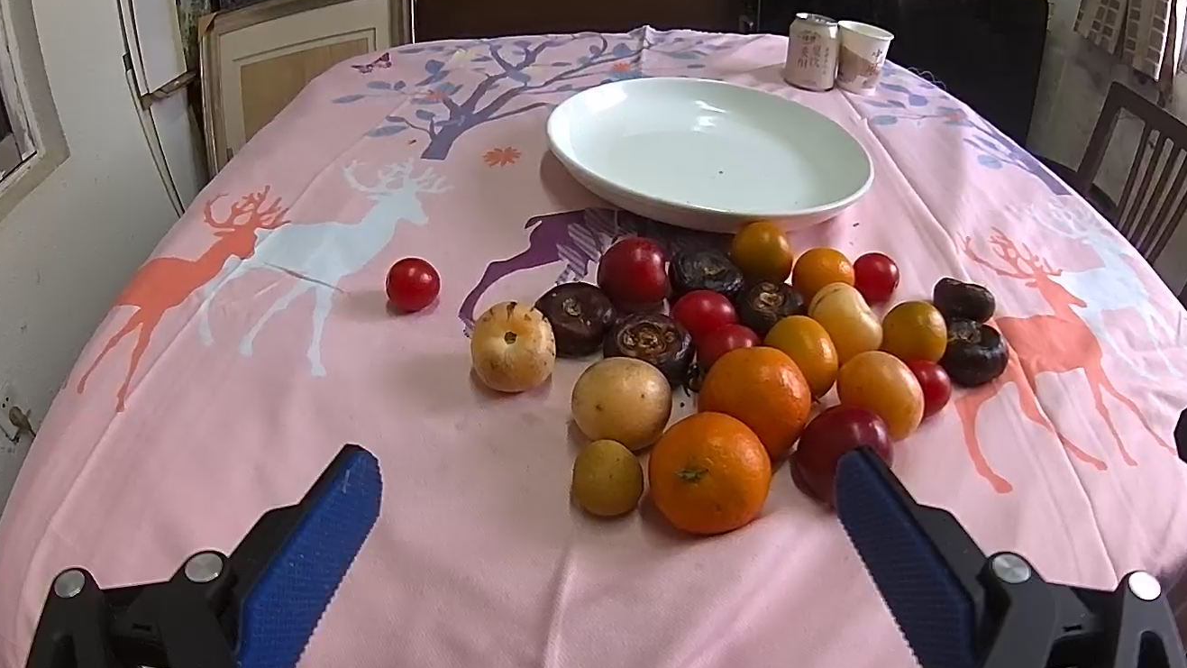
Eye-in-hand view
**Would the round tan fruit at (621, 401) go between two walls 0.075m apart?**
Yes

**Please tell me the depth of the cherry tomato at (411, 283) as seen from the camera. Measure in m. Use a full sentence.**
The distance between the lens and the cherry tomato at (411, 283) is 0.291m.

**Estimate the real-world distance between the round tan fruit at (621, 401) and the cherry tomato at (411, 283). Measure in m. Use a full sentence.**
Between the round tan fruit at (621, 401) and the cherry tomato at (411, 283), the distance is 0.145m.

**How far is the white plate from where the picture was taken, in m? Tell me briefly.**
The white plate sits 0.447m from the camera.

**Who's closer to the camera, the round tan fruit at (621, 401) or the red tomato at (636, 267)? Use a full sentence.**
In the comparison between the round tan fruit at (621, 401) and the red tomato at (636, 267), the closer to the camera is the round tan fruit.

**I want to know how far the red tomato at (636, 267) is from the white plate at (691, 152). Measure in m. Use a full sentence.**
The red tomato at (636, 267) and the white plate at (691, 152) are 0.198m apart.

